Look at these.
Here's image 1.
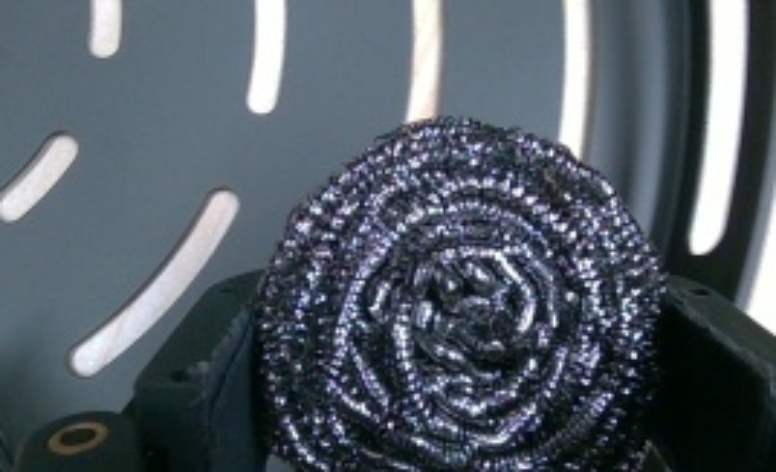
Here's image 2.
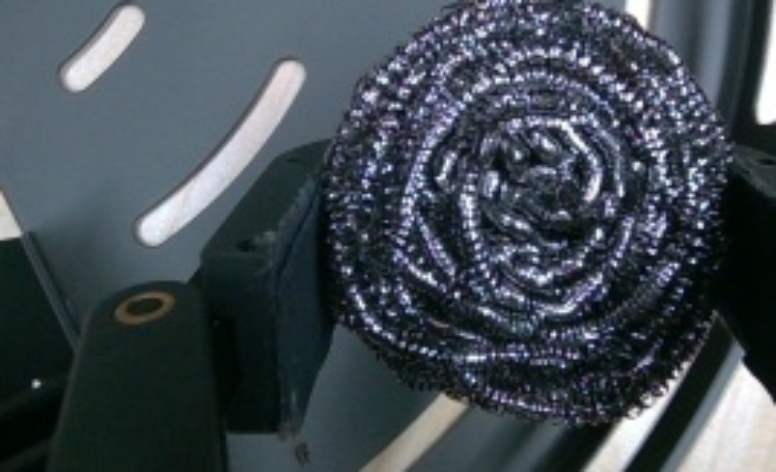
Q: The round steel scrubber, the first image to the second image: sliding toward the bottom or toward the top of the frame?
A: toward the top
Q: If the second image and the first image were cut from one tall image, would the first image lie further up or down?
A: up
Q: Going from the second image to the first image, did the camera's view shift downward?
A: no
